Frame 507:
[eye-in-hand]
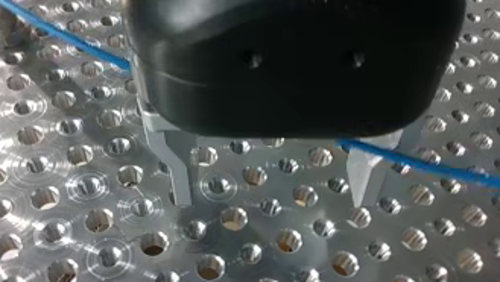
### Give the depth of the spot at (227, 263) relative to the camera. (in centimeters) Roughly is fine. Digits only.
15

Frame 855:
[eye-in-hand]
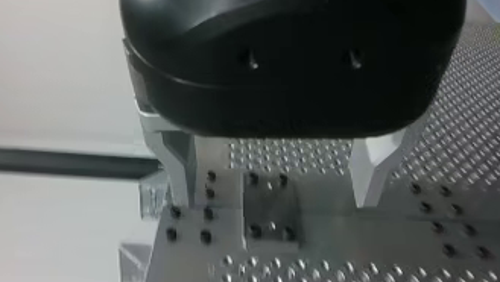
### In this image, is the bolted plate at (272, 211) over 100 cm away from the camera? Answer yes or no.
No.

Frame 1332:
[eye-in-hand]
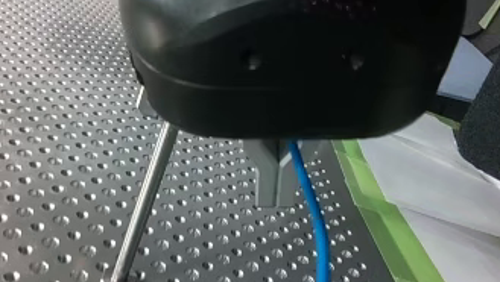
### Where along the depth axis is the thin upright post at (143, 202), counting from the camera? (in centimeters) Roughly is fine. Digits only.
21

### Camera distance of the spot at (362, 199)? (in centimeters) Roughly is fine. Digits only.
44

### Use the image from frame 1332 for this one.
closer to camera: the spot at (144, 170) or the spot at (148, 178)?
spot at (148, 178)

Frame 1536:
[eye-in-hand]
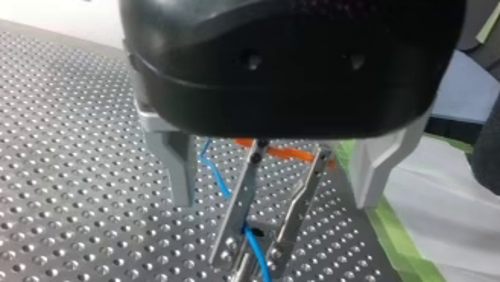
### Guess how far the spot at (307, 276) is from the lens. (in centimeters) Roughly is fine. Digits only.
37

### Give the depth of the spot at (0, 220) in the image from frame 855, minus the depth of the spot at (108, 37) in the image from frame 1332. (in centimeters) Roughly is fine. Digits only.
71

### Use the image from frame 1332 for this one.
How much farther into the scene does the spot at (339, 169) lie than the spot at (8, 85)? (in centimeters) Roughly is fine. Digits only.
10

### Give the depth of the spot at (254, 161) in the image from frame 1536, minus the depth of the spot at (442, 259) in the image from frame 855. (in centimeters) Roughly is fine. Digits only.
-22

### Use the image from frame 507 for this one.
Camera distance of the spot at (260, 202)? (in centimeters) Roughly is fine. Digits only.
16

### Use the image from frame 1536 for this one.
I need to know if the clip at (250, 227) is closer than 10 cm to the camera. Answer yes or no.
No.

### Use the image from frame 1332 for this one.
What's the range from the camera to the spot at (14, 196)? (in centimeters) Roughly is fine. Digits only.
27

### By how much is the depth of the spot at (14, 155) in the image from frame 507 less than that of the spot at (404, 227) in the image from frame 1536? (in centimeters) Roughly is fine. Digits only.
34

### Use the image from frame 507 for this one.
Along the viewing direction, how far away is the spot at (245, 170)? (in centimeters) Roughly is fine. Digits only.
17

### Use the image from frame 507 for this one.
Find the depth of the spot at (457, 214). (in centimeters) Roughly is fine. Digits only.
17

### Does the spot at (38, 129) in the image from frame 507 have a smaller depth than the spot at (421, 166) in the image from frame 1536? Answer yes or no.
Yes.

